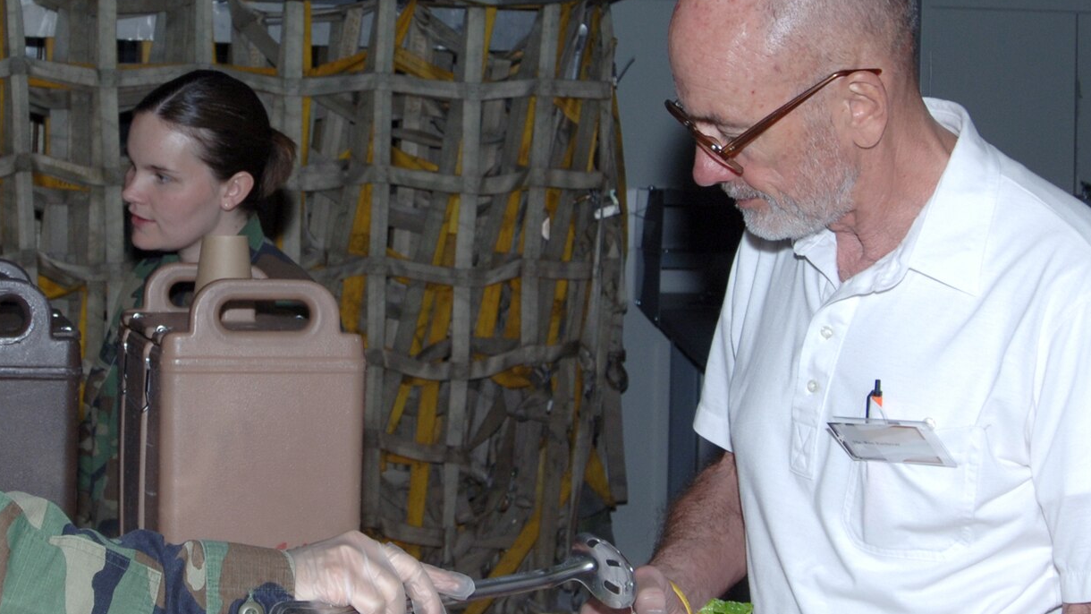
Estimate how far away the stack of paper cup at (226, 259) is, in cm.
231.2
